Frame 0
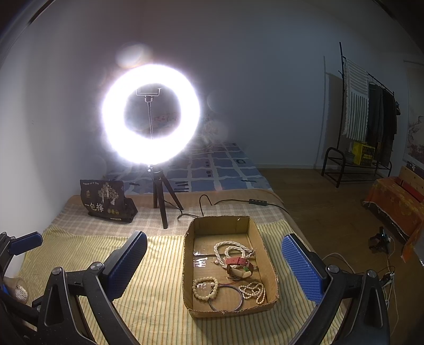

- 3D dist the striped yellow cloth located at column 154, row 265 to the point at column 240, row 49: 74.9 inches
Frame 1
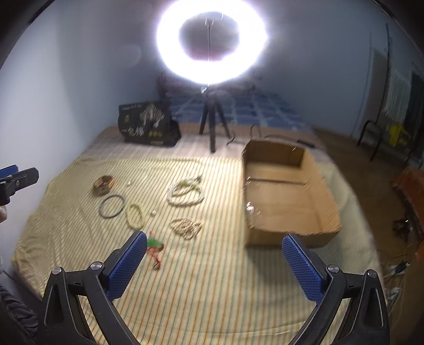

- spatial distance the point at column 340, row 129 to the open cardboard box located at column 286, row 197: 77.3 inches
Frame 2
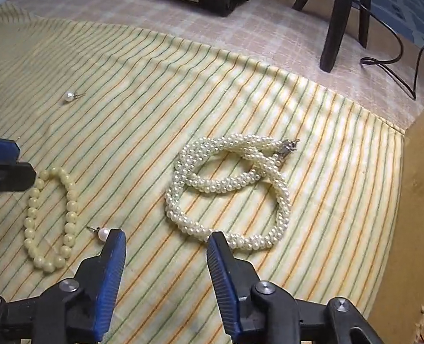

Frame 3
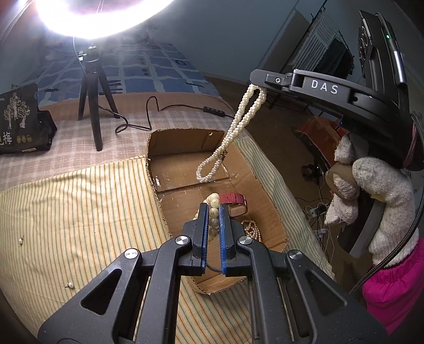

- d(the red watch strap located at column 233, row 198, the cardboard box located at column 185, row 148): 5.9 inches
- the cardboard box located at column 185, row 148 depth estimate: 13.0 inches
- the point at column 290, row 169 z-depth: 43.4 inches
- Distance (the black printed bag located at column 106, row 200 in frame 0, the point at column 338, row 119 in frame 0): 99.5 inches
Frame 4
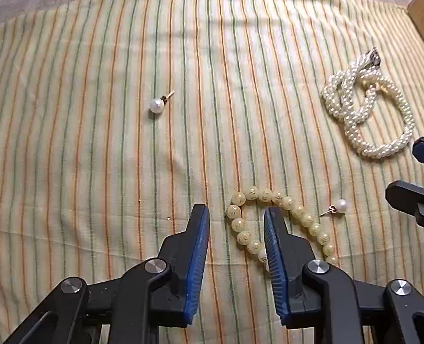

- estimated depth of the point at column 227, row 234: 5.8 inches
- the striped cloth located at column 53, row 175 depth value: 5.6 inches
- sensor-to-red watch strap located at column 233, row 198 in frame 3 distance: 9.6 inches
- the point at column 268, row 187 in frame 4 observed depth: 6.2 inches
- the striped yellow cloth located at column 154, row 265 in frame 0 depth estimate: 14.0 inches
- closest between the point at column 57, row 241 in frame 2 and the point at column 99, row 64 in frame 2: The point at column 57, row 241 in frame 2
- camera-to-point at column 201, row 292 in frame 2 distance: 5.4 inches
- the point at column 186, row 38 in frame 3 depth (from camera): 46.8 inches
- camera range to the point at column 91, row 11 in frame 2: 10.4 inches
